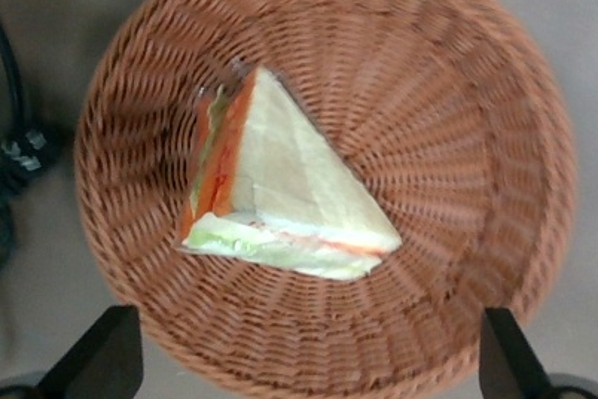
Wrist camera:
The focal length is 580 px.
Input: How far away is the sandwich from the hand's fingertips?
Output: 5.3 in, roughly.
Input: At what distance from the camera does the basket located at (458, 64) appear?
Output: About 14.0 in from the camera.
Input: Is the basket located at the right of the gripper, in this picture?
Output: yep
Input: up or down in the picture so the gripper points at the basket
Output: Up, toward the basket.
